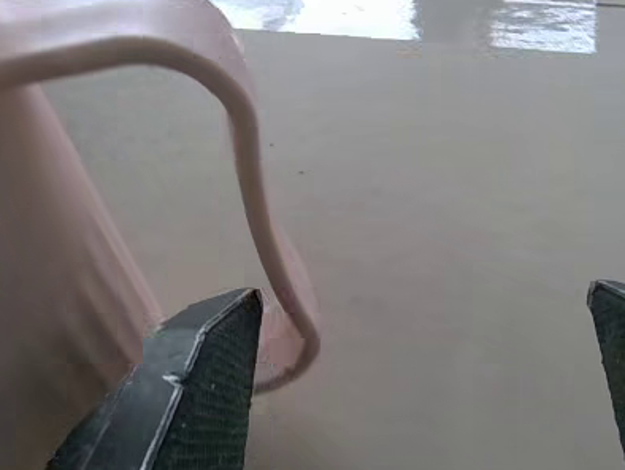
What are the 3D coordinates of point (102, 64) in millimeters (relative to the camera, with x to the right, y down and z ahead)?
(-26, -21, 80)

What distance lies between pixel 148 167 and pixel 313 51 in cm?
7.4

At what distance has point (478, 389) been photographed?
117 millimetres

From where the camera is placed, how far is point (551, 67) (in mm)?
190

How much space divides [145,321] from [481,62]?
13.6 cm

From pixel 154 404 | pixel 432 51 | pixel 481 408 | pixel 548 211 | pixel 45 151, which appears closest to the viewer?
pixel 154 404

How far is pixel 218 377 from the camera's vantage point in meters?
0.082

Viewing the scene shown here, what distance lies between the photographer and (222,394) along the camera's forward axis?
8.3 centimetres

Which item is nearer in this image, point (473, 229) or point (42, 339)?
point (42, 339)

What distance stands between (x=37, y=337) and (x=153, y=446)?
3.1 cm

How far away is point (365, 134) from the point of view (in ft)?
0.605

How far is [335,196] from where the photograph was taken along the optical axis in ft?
0.553

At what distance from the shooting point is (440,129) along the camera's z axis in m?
0.179

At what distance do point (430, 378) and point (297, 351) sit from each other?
1.06 inches

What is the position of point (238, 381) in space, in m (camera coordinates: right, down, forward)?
(-0.011, 0.021, 0.092)

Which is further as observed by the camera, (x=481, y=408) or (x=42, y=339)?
(x=481, y=408)

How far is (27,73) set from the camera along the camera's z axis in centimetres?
8.0

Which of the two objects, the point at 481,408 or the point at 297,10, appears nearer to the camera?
the point at 481,408

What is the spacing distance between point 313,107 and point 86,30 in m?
0.123

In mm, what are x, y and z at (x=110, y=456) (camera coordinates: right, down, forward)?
(-20, 22, 64)

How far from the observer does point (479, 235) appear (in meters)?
0.148

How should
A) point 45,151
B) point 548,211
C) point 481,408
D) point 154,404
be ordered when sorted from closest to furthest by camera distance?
1. point 154,404
2. point 45,151
3. point 481,408
4. point 548,211

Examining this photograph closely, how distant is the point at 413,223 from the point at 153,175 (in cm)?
8.1
